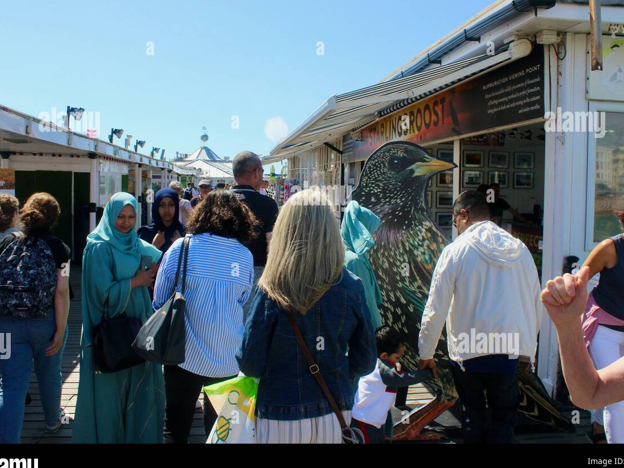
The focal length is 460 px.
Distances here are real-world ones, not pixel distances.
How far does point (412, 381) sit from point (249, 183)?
5.97ft

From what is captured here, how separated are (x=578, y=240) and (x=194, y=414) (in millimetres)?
3600

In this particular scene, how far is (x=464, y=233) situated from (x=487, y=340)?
63cm

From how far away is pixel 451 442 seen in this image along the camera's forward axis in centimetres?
336

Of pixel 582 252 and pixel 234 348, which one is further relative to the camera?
pixel 582 252

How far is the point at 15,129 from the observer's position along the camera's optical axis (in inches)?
203

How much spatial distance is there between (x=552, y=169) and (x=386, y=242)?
1.66m

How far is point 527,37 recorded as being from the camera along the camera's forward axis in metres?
3.98

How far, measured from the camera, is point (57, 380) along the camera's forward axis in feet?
10.9

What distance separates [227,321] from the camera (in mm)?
2520

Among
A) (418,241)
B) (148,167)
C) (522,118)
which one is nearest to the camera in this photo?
(418,241)

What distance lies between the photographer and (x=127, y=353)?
2.72 m

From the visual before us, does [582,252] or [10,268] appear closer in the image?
[10,268]

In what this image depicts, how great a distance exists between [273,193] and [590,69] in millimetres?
23065

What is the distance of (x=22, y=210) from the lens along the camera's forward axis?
303 cm

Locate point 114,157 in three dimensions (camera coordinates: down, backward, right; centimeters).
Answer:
(-162, -979, -417)

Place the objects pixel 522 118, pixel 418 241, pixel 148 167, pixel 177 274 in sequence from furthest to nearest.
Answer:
pixel 148 167, pixel 522 118, pixel 418 241, pixel 177 274

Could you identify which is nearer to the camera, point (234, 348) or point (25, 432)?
point (234, 348)

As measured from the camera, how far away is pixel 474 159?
264 inches

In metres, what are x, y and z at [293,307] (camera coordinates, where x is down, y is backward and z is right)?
(0.28, -1.81, -0.07)

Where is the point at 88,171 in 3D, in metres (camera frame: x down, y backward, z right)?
(-1.21, -9.02, -4.34)

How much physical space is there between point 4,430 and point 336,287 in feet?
8.16

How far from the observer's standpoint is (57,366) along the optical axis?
127 inches
